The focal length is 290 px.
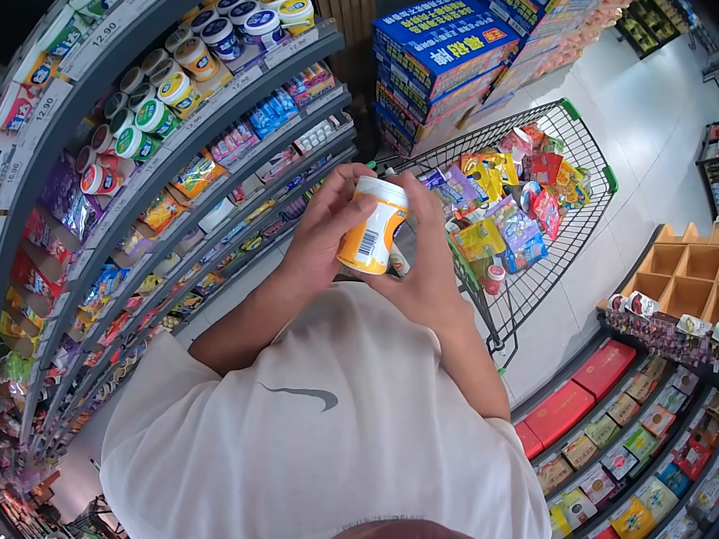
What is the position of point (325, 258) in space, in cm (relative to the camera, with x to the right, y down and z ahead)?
(-3.2, -1.0, 27.2)

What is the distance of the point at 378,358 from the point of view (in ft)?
0.95

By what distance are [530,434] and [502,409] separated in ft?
3.76

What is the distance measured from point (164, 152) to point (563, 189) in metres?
1.07

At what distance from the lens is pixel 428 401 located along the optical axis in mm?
247

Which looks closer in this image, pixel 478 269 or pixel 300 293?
pixel 300 293

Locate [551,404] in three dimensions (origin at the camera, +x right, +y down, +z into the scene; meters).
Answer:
(1.016, 0.674, 1.149)

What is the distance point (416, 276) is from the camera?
26.9cm

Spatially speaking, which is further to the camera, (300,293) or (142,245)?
(142,245)

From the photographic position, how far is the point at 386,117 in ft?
3.05

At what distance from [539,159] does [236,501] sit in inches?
41.54

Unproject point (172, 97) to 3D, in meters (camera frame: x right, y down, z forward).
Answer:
(-0.268, -0.261, 0.308)

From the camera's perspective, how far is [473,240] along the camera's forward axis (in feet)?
2.57

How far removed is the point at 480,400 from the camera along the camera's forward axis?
327mm

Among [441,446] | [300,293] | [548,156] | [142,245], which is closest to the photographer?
[441,446]

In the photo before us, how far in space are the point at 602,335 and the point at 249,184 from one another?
194.9 cm

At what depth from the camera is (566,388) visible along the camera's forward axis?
115.3cm

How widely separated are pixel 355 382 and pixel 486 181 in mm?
709

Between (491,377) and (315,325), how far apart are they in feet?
0.80

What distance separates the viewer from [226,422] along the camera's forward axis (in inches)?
6.83

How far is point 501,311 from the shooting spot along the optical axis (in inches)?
28.87

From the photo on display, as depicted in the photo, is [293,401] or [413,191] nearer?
[293,401]

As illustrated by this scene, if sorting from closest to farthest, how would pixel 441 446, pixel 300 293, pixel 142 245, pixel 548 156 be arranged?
1. pixel 441 446
2. pixel 300 293
3. pixel 142 245
4. pixel 548 156
